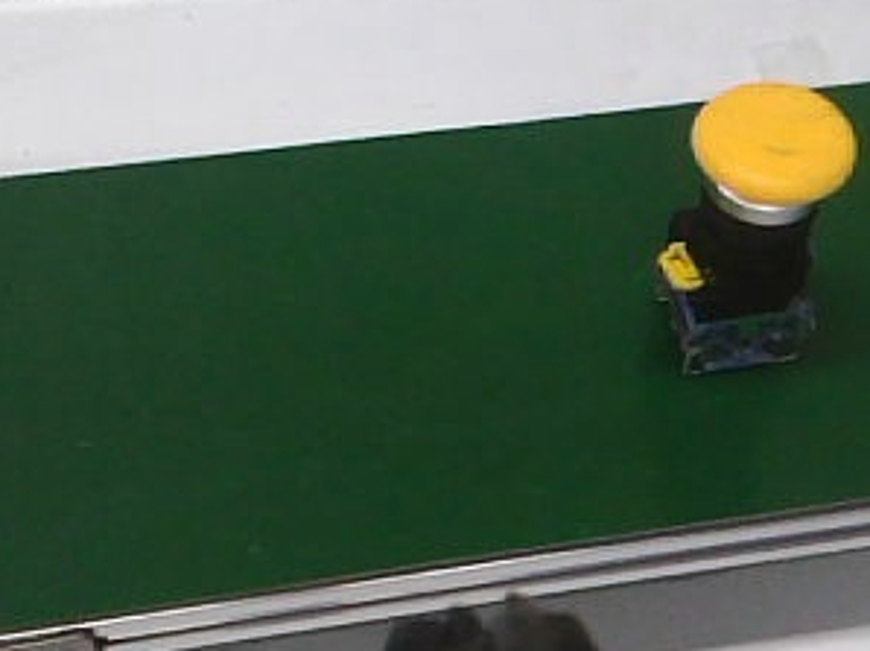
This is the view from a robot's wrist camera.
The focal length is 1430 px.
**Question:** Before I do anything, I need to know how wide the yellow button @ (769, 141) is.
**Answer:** 39 mm

